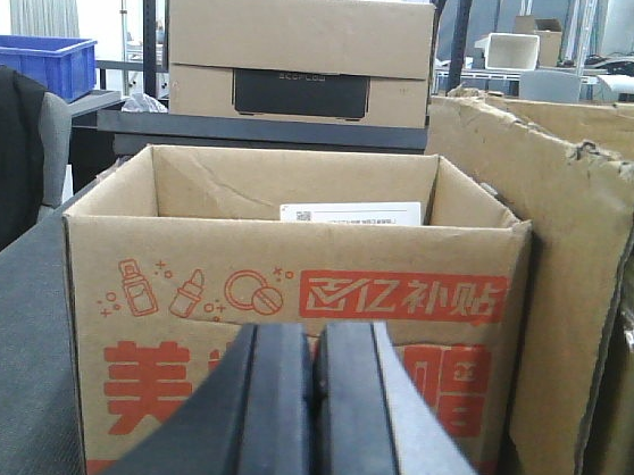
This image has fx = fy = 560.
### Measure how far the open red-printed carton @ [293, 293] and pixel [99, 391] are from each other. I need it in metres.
0.099 metres

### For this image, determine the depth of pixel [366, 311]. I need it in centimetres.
24.9 centimetres

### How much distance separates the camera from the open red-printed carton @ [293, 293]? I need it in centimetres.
24.5 centimetres

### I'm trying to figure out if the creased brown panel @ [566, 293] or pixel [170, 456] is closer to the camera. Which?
pixel [170, 456]

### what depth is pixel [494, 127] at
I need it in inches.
12.0 inches

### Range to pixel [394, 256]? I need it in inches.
9.4 inches

